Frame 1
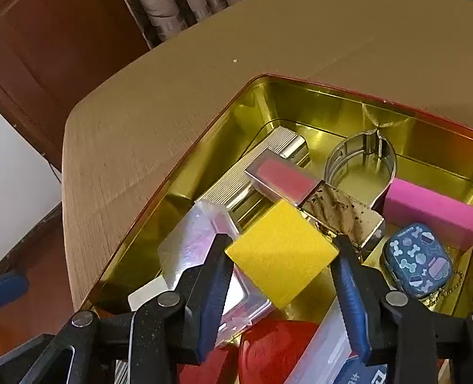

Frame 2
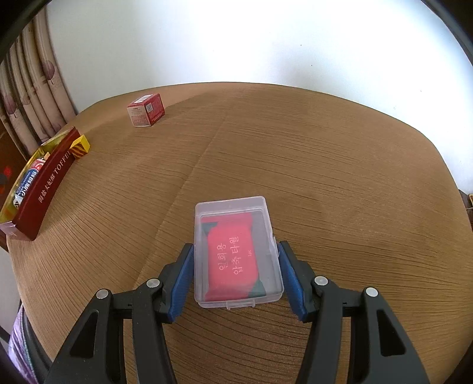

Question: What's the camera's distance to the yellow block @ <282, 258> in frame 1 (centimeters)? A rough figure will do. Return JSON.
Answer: {"value_cm": 10}

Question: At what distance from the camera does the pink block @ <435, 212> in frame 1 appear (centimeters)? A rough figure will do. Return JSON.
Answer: {"value_cm": 13}

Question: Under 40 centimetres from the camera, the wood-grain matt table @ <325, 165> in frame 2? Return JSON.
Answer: {"value": true}

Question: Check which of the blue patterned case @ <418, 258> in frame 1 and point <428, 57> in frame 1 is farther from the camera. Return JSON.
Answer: {"value": "point <428, 57> in frame 1"}

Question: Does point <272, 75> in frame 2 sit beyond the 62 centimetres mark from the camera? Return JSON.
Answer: {"value": false}

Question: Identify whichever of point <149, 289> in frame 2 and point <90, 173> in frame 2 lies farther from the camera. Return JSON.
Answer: {"value": "point <90, 173> in frame 2"}

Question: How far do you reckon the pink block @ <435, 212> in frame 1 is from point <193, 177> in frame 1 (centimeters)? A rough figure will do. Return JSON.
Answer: {"value_cm": 15}

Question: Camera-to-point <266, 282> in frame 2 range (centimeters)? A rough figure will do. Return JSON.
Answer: {"value_cm": 9}

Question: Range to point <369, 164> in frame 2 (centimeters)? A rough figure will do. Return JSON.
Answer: {"value_cm": 16}

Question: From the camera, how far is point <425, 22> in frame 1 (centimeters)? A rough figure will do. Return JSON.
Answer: {"value_cm": 25}

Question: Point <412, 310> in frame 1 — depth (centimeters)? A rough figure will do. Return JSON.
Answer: {"value_cm": 6}

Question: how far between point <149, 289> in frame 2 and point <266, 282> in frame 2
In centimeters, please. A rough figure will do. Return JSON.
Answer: {"value_cm": 6}

